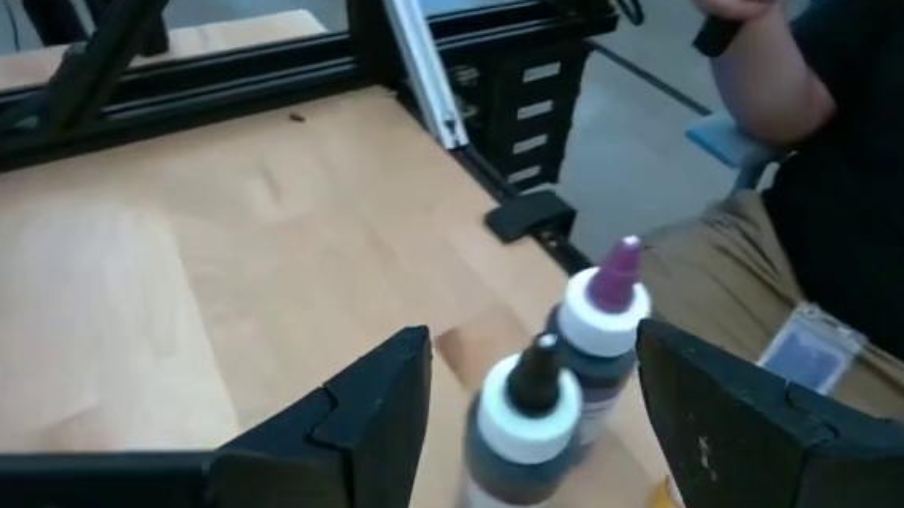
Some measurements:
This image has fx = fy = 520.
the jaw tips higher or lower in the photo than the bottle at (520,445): Higher.
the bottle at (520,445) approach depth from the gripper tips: 9 mm.
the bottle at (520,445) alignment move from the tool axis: 1 mm to the left and 37 mm down.
